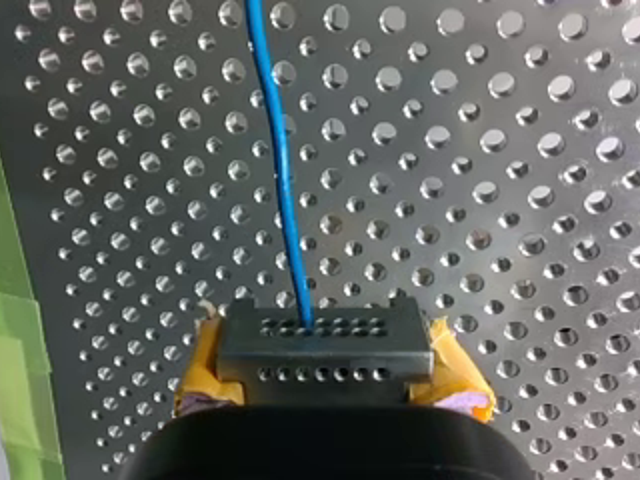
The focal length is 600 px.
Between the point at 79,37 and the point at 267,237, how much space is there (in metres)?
0.111

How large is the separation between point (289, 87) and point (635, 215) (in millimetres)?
138

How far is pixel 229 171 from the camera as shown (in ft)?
0.833

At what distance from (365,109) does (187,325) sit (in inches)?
5.41

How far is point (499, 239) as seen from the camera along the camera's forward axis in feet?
0.788

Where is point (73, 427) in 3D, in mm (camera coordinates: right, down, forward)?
(-142, 108, 344)

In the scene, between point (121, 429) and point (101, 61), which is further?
point (121, 429)

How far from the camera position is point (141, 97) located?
24.8 centimetres

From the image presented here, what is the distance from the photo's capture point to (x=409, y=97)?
0.225 meters

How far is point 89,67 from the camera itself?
248 millimetres

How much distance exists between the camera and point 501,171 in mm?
229

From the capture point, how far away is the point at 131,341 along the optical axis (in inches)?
12.06

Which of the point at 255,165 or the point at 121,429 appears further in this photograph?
the point at 121,429

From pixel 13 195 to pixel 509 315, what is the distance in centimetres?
23.2

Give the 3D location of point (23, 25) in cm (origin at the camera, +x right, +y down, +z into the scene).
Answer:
(-12.0, -8.7, 24.6)

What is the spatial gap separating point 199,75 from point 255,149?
36mm

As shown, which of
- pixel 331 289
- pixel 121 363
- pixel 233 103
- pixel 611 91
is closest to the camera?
pixel 611 91

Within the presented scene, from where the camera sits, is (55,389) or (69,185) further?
(55,389)

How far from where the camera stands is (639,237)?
8.97 inches

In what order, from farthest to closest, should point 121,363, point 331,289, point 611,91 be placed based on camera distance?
point 121,363, point 331,289, point 611,91

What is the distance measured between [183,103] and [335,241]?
8.4cm

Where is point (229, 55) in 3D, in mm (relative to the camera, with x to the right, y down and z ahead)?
(-35, -71, 233)

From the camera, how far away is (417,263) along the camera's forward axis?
0.252m
